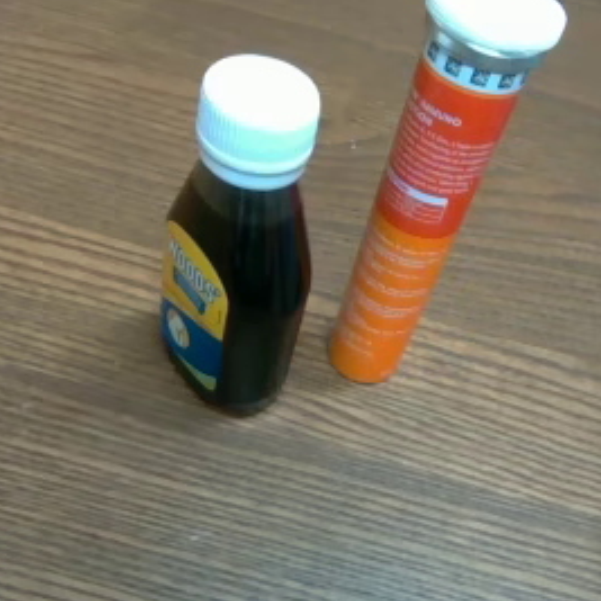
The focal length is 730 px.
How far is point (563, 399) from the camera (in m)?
0.288
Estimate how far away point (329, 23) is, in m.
0.436
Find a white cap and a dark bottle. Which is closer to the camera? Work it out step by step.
White cap: at (257, 115), depth ≈ 17.2 cm
Dark bottle: at (237, 253), depth ≈ 19.9 cm
Compare the depths: 17.2 < 19.9
Answer: white cap
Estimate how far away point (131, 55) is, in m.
0.374
